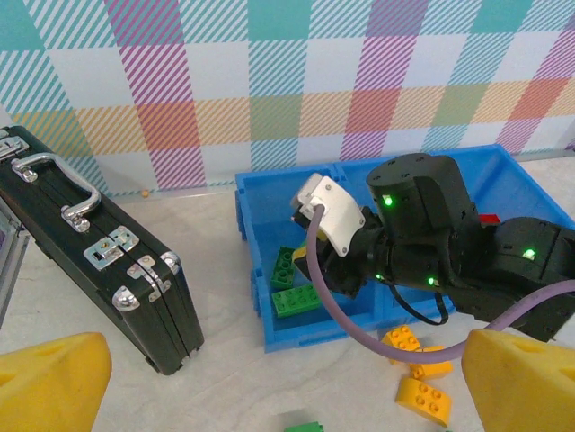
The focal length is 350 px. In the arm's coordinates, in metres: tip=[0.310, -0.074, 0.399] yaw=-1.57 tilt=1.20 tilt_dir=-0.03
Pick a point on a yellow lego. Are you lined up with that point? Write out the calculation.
Yellow lego: pixel (418, 396)
Spot straight below the gripper: below the picture
Gap right in the picture ≈ 0.187 m
Gap up in the picture ≈ 0.090 m
Picture right, in the arm's axes = (cos(yaw), sin(yaw)) = (cos(-1.57), sin(-1.57)) = (0.001, -1.000)
Picture up, in the arm's axes = (-sin(yaw), cos(yaw)) = (1.000, 0.001)
Move = gap right * picture right + gap up * picture up = 0.187 * (0.001, -1.000) + 0.090 * (1.000, 0.001) = (0.090, -0.187) m
New position = tip + move = (0.310, -0.074) + (0.090, -0.187) = (0.400, -0.261) m
Distance to move = sqrt(0.090^2 + (-0.187)^2) = 0.208 m
Lined up (within 0.02 m)? 0.208 >= 0.02, so no
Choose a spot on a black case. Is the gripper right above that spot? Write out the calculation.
Black case: pixel (124, 269)
Spot straight below the gripper: below the picture
Gap right in the picture ≈ -0.122 m
Gap up in the picture ≈ 0.131 m
Picture right, in the arm's axes = (cos(yaw), sin(yaw)) = (cos(-1.57), sin(-1.57)) = (0.001, -1.000)
Picture up, in the arm's axes = (-sin(yaw), cos(yaw)) = (1.000, 0.001)
Move = gap right * picture right + gap up * picture up = -0.122 * (0.001, -1.000) + 0.131 * (1.000, 0.001) = (0.131, 0.122) m
New position = tip + move = (0.310, -0.074) + (0.131, 0.122) = (0.441, 0.048) m
Distance to move = sqrt(0.131^2 + 0.122^2) = 0.179 m
Lined up (within 0.02 m)? 0.179 >= 0.02, so no
